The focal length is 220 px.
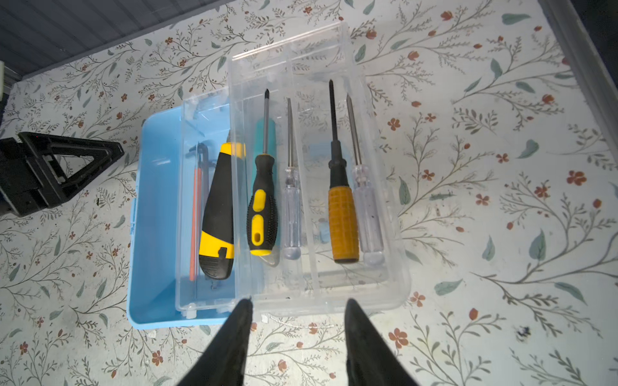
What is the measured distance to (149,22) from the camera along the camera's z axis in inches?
20.20

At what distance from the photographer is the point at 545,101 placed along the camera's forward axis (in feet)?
0.860

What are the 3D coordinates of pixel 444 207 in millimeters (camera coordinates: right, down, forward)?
(179, 22, 263)

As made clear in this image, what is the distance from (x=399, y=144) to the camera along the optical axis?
0.294 meters

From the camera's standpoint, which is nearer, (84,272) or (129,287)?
(129,287)

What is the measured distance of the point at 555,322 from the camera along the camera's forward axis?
0.216 m

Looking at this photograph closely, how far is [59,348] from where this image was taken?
354mm

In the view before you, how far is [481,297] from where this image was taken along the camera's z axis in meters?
0.235

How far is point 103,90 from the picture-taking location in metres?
0.476

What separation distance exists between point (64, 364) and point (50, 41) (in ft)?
2.216

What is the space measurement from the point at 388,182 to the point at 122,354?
455 millimetres

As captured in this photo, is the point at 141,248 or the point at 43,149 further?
the point at 141,248

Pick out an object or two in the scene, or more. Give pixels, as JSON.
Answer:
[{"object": "clear tray", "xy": [334, 294]}]

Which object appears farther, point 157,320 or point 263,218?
point 157,320

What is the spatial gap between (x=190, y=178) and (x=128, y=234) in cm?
14.5

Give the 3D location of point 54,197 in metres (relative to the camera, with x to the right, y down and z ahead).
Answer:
(-0.235, 0.009, 0.208)

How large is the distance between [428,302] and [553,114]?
0.257 metres

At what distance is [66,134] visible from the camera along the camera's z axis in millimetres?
475
